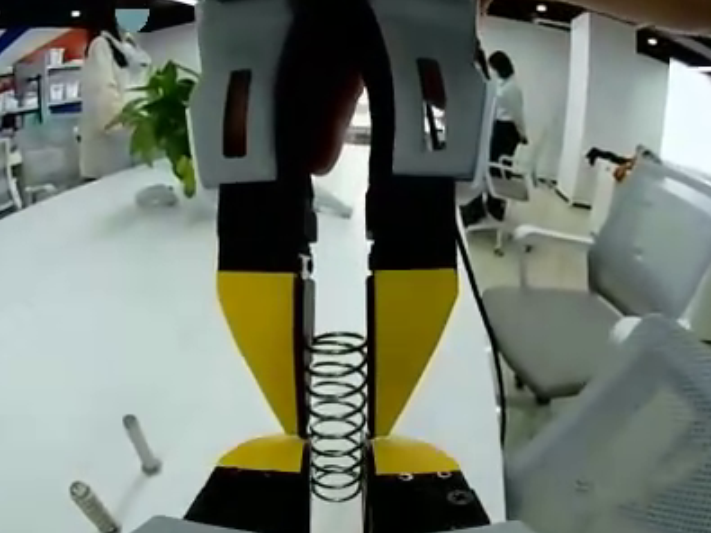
The estimated depth of the spot at pixel (125, 290) from the camera is 47 centimetres.
In this photo, of the spot at pixel (130, 368) and the spot at pixel (510, 112), the one closer to the camera is the spot at pixel (130, 368).
In this image, the depth of the spot at pixel (476, 317) is roughly 47 centimetres.
The spot at pixel (474, 26) appears at a camera distance of 9 centimetres.
From the camera, the spot at pixel (472, 447) is more distant than the spot at pixel (258, 22) by 20 centimetres.
Straight-line distance, the spot at pixel (258, 22) to the spot at pixel (474, 26): 6 centimetres.
The spot at pixel (510, 112) and the spot at pixel (130, 368) sit about 311 centimetres from each other.
